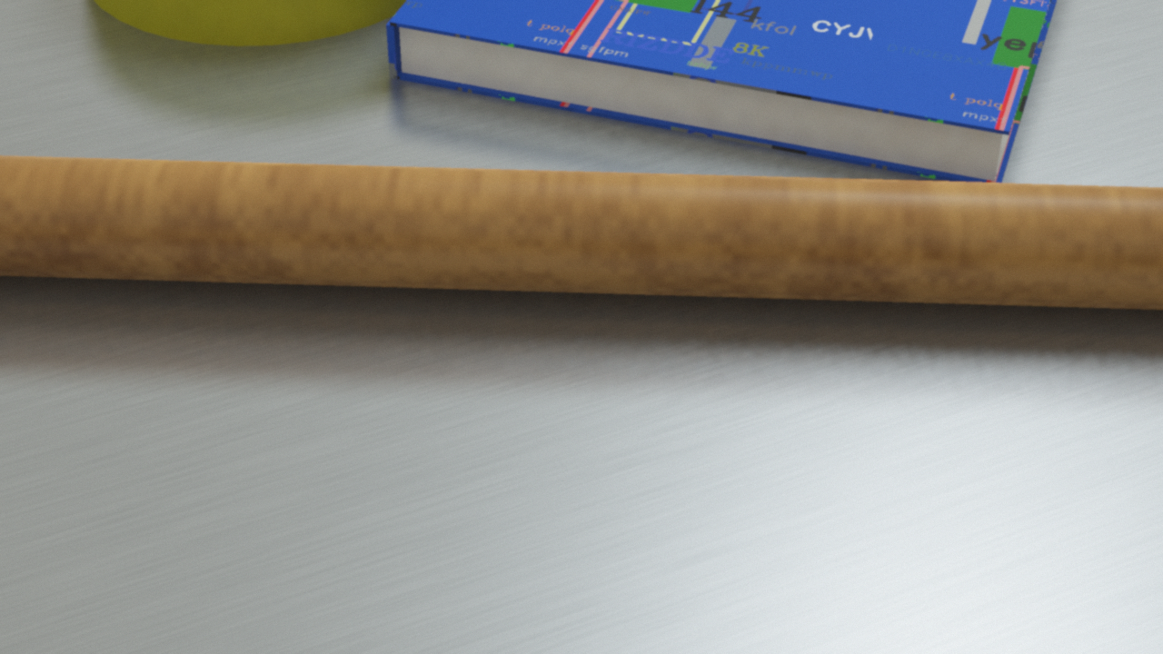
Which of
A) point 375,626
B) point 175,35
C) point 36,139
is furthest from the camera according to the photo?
point 175,35

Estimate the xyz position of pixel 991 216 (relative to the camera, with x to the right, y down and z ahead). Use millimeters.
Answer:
(82, -22, 379)

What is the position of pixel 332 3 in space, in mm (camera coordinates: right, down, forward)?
(-62, -81, 476)

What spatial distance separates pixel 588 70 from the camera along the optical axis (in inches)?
17.64

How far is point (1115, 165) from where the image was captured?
1.433ft

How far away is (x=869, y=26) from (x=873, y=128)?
0.036 meters

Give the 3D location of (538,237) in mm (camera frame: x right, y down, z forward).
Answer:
(-9, -18, 380)

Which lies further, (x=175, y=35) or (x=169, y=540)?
(x=175, y=35)

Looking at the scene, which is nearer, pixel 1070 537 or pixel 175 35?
pixel 1070 537

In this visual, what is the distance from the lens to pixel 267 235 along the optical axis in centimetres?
38.2

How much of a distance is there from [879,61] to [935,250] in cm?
8.0

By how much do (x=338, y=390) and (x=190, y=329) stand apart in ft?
0.122

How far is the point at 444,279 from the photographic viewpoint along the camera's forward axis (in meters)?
0.387

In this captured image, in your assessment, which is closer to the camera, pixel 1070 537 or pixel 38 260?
pixel 1070 537

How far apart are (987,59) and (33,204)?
0.217 m

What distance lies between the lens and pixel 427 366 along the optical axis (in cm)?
37.9

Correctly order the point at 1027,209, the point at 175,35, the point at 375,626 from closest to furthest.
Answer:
the point at 375,626 → the point at 1027,209 → the point at 175,35

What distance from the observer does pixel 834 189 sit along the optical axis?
38.3 centimetres

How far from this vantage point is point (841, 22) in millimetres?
457

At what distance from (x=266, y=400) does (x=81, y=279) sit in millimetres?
59

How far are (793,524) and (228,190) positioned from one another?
133 millimetres

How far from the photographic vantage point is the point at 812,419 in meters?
0.367

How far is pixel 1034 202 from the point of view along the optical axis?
1.247ft
